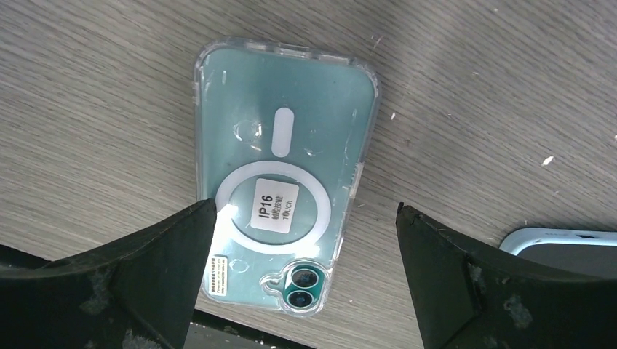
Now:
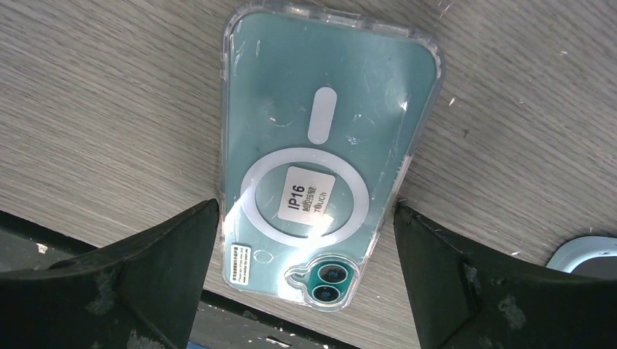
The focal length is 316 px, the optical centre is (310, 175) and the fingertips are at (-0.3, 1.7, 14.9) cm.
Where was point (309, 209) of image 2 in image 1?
[278, 217]
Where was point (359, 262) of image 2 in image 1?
[328, 265]
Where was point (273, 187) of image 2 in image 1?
[245, 198]
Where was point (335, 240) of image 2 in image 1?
[304, 245]
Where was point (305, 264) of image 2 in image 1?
[279, 270]
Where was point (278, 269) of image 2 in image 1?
[254, 277]
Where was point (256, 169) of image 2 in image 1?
[228, 182]
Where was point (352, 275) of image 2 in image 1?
[323, 279]
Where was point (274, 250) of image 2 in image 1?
[249, 259]
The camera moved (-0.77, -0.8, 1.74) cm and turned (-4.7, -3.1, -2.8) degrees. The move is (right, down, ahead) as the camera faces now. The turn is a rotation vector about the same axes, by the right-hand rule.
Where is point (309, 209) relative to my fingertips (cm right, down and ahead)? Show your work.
Match in image 1: (278, 217)
Lens distortion: small
Without the rotation = (278, 217) rotated by (4.7, 3.1, 2.8) degrees = (294, 190)
Disparity in y = 190 − 209 = -19 px
Pixels from centre = 190 − 175 = 15 px
Depth = (focal length × move down − pixels from centre × move ahead) / disparity = (316 × (-0.8) − 15 × 1.74) / (-19) = (-252.8 − 26.1) / (-19) = -278.9 / (-19) = 14.7 cm
Right of the camera = (x − centre x) × depth / focal length = (309 − 310) × 14.7 / 316 = 0.0 cm
Down from the camera = (y − centre y) × depth / focal length = (209 − 175) × 14.7 / 316 = 1.6 cm
Offset = (right, down, depth) − fingertips = (0.0, 1.6, 14.7) − (-0.3, 1.7, 14.9) = (0.3, -0.1, -0.2) cm
Would closing now pinch that exact spot? yes
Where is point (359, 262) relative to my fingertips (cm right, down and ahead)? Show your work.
Match in image 1: (328, 265)
Lens distortion: small
Without the rotation = (328, 265) rotated by (4.7, 3.1, 2.8) degrees = (341, 239)
Disparity in y = 239 − 262 = -23 px
Pixels from centre = 239 − 175 = 64 px
Depth = (focal length × move down − pixels from centre × move ahead) / disparity = (316 × (-0.8) − 64 × 1.74) / (-23) = (-252.8 − 111.36) / (-23) = -364.16 / (-23) = 15.8 cm
Right of the camera = (x − centre x) × depth / focal length = (359 − 310) × 15.8 / 316 = 2.5 cm
Down from the camera = (y − centre y) × depth / focal length = (262 − 175) × 15.8 / 316 = 4.4 cm
Offset = (right, down, depth) − fingertips = (2.5, 4.4, 15.8) − (-0.3, 1.7, 14.9) = (2.8, 2.7, 0.9) cm
Would closing now pinch that exact spot? no
